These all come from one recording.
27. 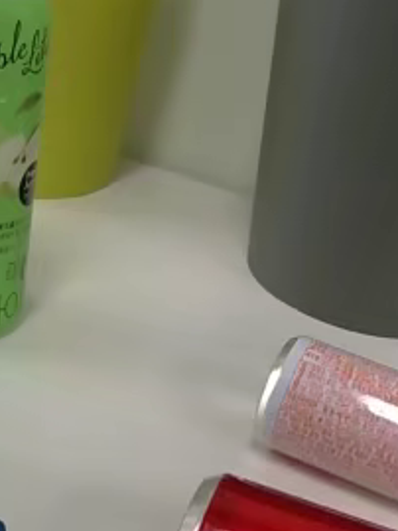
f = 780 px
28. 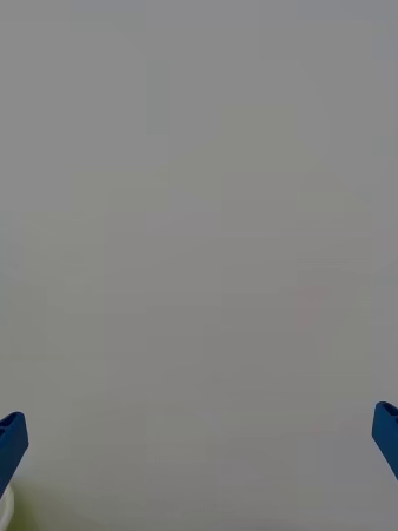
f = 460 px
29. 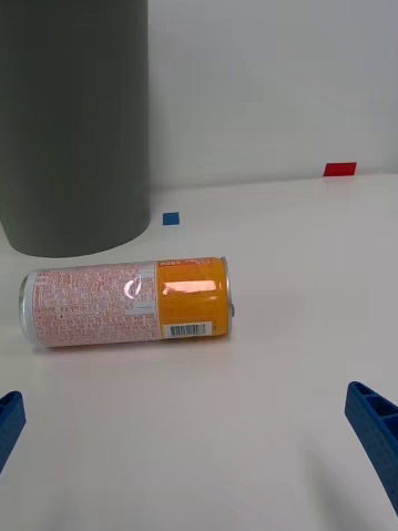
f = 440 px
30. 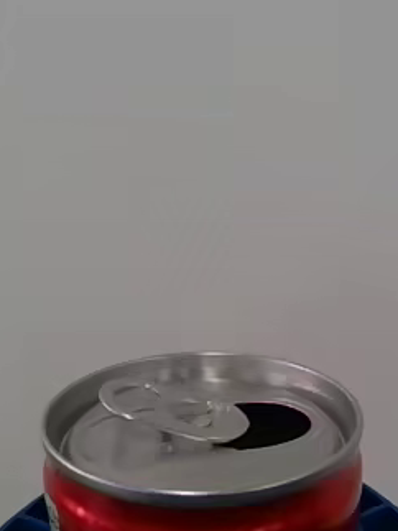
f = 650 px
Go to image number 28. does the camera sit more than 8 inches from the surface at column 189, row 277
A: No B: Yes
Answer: B: Yes
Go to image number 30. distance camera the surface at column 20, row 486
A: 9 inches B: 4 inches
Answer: A: 9 inches
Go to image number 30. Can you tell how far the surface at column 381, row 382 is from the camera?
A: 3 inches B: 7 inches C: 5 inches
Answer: B: 7 inches
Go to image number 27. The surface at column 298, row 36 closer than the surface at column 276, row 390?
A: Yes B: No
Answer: B: No
